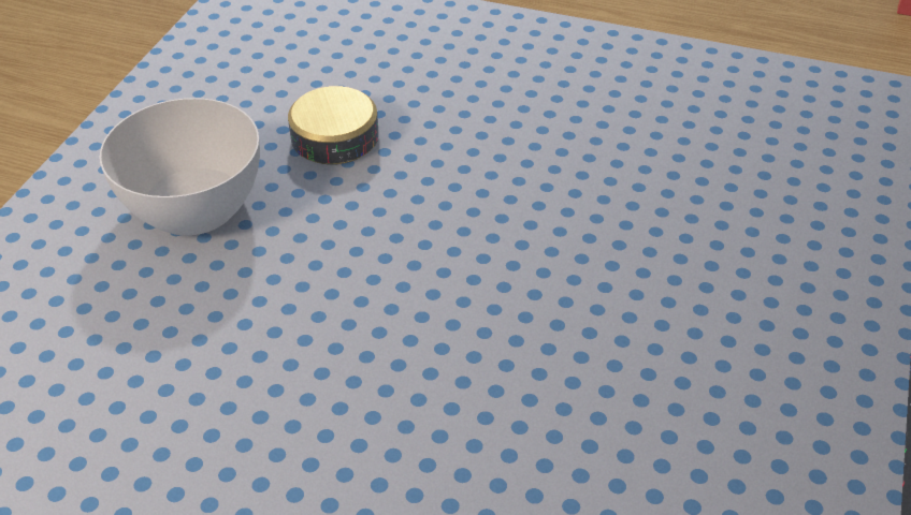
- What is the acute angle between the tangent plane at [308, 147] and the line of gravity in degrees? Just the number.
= 0
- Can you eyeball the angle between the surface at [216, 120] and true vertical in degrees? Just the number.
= 12
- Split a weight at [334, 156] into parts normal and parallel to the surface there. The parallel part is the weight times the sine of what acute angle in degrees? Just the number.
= 90
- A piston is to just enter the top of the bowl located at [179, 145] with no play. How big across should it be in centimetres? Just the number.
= 13.3
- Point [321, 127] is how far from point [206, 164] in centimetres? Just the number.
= 11.3
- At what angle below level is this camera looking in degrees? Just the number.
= 45
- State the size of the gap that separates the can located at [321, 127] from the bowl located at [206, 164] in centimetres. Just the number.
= 4.9
